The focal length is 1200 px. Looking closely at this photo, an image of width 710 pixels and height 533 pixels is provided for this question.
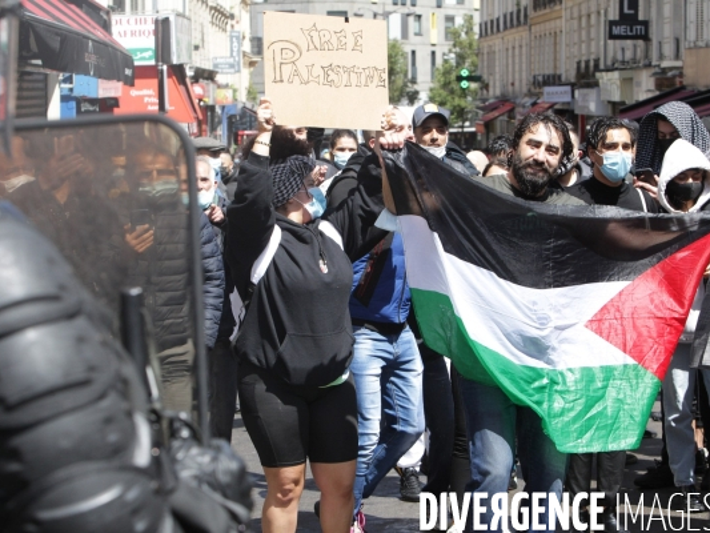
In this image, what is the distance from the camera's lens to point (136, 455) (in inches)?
68.2

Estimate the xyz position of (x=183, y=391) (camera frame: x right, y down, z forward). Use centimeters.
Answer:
(-38, 28, 265)

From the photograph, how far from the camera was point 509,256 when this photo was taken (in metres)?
4.51

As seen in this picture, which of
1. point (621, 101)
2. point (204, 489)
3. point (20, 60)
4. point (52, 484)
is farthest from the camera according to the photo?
point (621, 101)

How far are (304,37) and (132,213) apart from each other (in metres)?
2.97

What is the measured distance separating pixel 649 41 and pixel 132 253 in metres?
35.2

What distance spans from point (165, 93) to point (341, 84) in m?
15.4

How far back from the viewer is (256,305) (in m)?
4.52

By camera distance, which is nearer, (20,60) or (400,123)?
(400,123)

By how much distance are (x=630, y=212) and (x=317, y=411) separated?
140cm

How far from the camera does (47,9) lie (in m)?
12.1

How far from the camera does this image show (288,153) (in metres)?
4.95

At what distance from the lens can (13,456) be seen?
5.27 feet

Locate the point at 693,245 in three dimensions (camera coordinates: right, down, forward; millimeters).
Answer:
(1227, -75, 4328)

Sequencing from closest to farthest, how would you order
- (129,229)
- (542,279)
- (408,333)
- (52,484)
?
(52,484) < (129,229) < (542,279) < (408,333)

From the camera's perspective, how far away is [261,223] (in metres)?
4.50

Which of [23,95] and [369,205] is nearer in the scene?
[369,205]

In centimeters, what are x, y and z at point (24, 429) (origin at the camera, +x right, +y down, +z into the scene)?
(-44, 22, 160)

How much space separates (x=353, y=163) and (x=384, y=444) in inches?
52.2

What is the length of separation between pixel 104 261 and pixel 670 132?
15.8ft

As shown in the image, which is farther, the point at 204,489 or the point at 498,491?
the point at 498,491

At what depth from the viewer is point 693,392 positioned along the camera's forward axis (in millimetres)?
6160

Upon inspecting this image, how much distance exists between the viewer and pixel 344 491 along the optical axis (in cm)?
467
